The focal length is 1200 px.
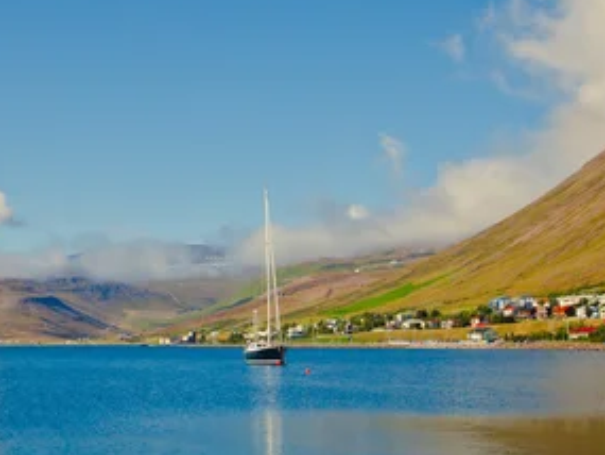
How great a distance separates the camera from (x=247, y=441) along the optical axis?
78843 mm

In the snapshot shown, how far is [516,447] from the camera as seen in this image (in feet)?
239

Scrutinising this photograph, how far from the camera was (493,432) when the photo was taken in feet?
270

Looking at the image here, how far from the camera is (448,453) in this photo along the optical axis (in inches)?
2753
